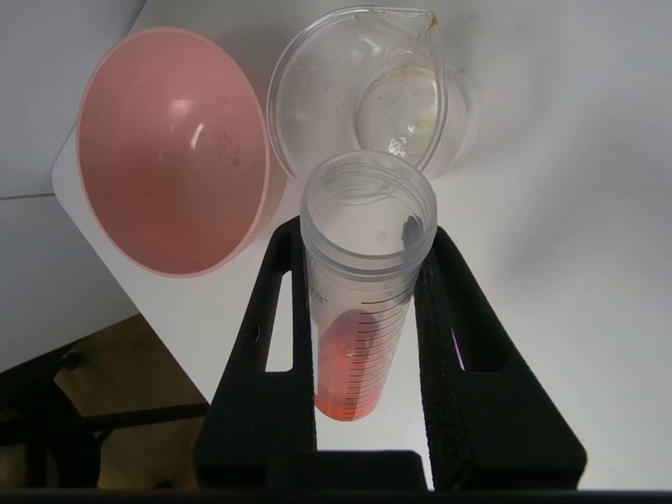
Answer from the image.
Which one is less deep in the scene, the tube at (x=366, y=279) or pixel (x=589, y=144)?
The tube at (x=366, y=279)

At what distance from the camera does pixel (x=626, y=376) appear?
Approx. 270 mm

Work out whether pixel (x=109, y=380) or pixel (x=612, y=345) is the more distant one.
Pixel (x=109, y=380)

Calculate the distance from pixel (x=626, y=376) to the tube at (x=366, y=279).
Approx. 242 mm

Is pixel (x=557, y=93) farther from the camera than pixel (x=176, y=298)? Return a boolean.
False

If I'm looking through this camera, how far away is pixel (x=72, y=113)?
Approx. 381 mm

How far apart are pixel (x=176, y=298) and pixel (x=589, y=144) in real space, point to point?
Approx. 331 mm

